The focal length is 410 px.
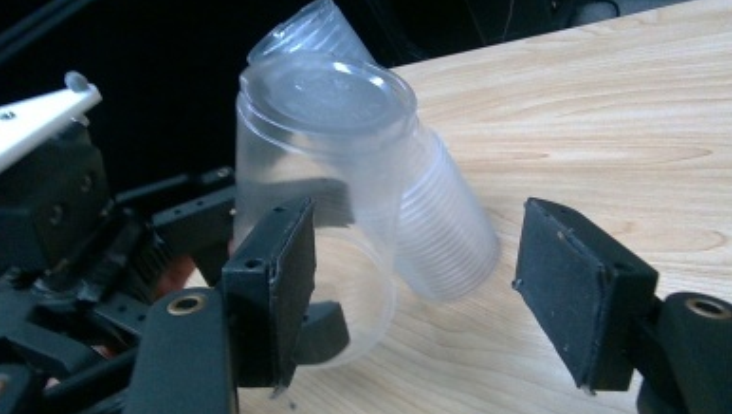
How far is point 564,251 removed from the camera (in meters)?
0.082

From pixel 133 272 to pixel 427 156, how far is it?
146 millimetres

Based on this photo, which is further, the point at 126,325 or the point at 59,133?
the point at 59,133

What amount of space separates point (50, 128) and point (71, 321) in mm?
67

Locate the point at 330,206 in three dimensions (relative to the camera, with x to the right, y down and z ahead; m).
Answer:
(-0.011, 0.000, 0.129)

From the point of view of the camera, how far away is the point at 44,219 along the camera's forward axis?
0.145m

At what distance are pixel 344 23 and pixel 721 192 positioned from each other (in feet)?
0.714

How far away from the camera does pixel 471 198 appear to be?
248 millimetres

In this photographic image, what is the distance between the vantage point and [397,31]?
4.923 ft

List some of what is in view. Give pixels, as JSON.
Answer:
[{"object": "clear cup", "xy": [321, 190]}]

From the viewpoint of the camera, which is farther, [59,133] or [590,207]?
[590,207]

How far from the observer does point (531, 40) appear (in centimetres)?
44.8

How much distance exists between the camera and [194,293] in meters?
0.070

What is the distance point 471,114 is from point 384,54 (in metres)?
1.259

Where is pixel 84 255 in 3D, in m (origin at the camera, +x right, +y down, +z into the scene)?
(-0.109, 0.019, 0.162)

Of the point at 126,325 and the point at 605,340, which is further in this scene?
the point at 126,325

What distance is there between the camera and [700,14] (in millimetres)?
325

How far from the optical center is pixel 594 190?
264 millimetres
